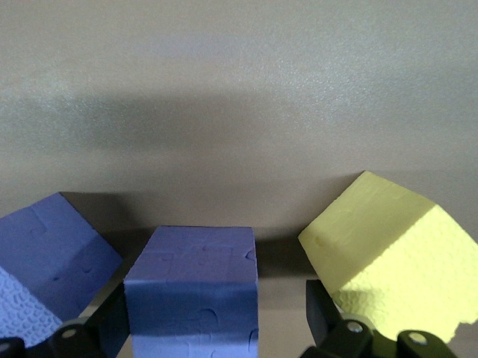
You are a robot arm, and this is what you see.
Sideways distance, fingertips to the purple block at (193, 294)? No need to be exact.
Left: 11 millimetres.
